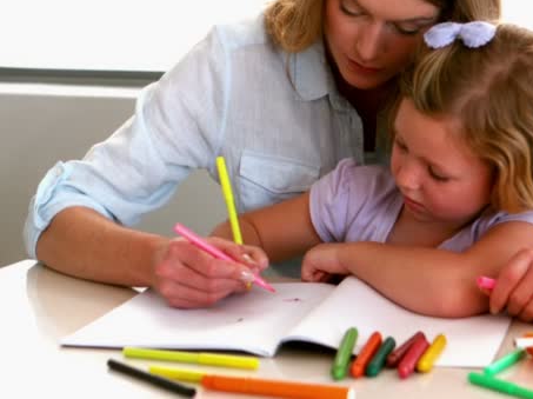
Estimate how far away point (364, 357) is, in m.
1.931
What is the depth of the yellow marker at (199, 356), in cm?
195.6
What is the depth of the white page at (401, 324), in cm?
204.8
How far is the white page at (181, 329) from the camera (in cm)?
207.1
